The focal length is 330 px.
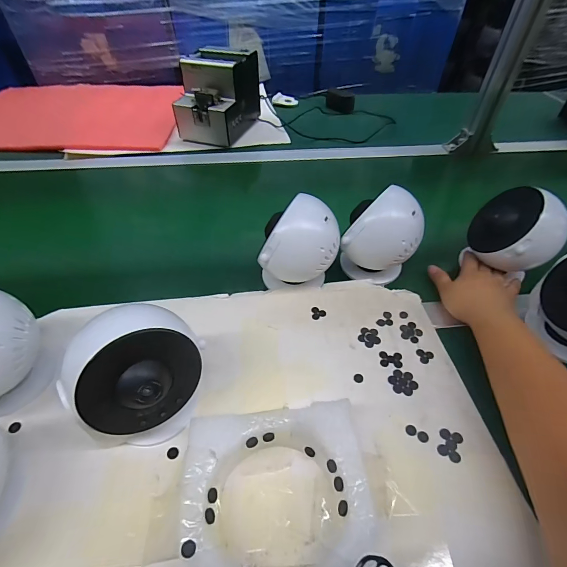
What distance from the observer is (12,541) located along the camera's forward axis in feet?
0.869

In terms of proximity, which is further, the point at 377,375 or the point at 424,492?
the point at 377,375

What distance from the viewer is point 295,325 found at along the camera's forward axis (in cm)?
41.1

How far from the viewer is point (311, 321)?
1.362 feet

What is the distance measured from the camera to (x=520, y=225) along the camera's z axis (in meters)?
0.409

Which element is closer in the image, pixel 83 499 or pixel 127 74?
pixel 83 499

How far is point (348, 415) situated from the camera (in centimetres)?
30.3

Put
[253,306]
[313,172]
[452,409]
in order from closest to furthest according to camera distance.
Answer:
[452,409], [253,306], [313,172]

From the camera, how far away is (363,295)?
43.6cm

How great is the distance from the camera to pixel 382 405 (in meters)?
0.345

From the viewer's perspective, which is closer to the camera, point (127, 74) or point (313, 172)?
point (127, 74)

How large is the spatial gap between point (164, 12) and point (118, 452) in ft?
3.486

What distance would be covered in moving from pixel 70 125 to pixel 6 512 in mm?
947

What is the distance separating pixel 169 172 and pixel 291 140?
21.11 inches

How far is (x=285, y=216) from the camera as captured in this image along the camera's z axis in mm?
375

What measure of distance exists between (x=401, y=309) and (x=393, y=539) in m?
0.241

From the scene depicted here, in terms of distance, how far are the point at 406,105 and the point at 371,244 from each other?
0.624m

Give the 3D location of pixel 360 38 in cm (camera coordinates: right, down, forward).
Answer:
(22.4, -71.5, 97.7)

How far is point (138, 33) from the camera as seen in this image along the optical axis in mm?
908

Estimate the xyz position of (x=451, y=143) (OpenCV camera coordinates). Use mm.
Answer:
(377, -314, 752)

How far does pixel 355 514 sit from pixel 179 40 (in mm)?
1150

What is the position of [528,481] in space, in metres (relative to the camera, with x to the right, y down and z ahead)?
(0.200, 0.162, 0.274)

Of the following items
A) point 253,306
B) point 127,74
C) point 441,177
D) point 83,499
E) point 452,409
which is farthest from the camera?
point 127,74
